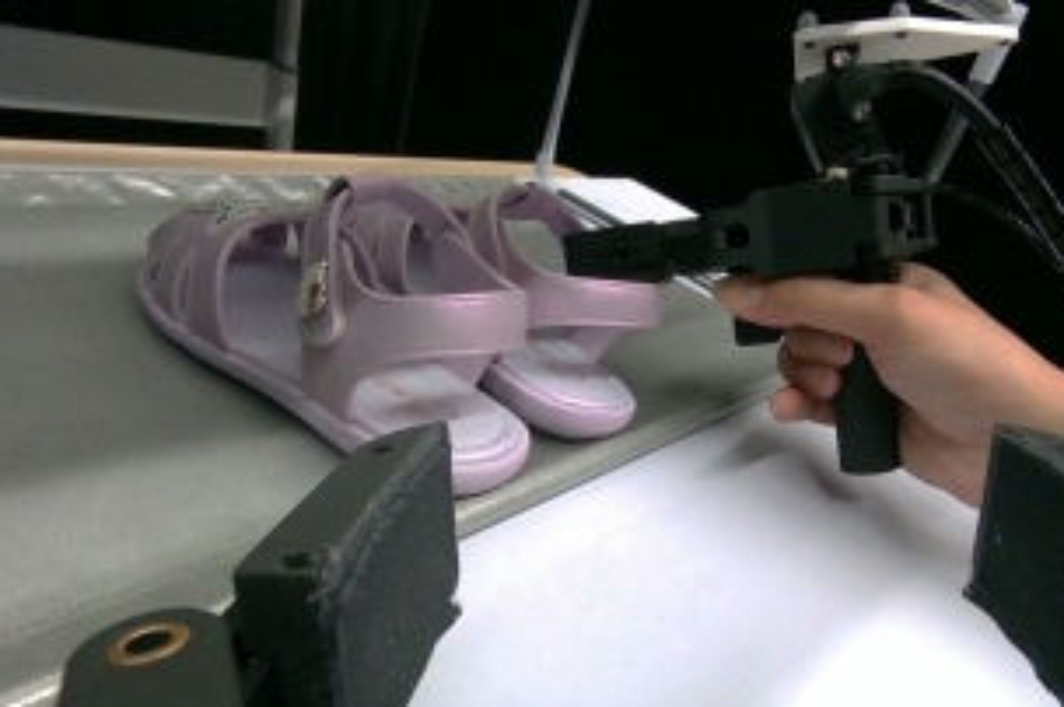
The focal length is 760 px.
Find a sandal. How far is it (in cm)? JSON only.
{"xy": [358, 323], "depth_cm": 21.1}
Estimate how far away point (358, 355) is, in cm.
21.4
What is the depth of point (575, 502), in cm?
26.3
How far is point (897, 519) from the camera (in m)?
0.321
